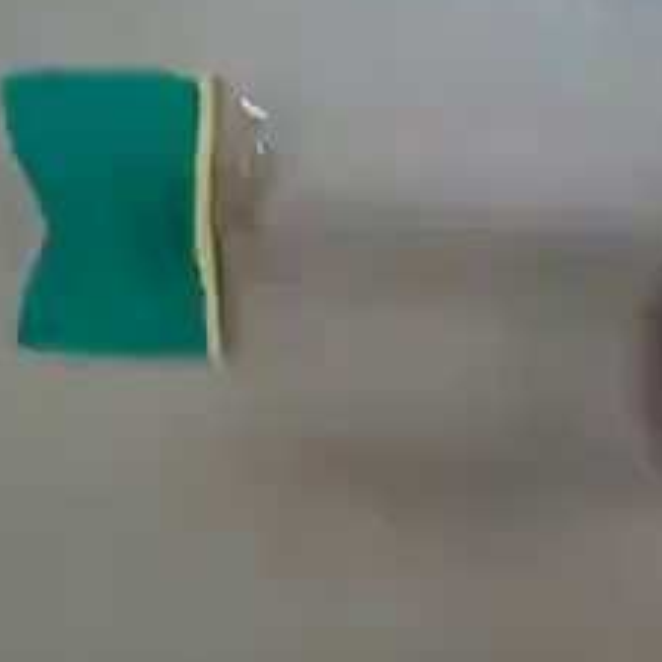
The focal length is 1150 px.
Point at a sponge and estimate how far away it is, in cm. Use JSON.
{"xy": [113, 143], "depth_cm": 40.4}
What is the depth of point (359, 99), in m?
0.415
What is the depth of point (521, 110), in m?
0.416
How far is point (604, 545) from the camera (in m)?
0.457
